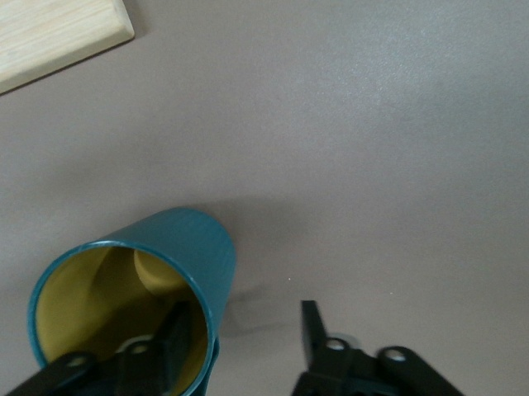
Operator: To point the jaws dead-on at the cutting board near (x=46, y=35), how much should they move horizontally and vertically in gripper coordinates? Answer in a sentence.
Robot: Go 12.1 cm to the left and 15.5 cm up.
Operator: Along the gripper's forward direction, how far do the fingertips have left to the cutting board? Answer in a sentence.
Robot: That'd be 4.6 cm.
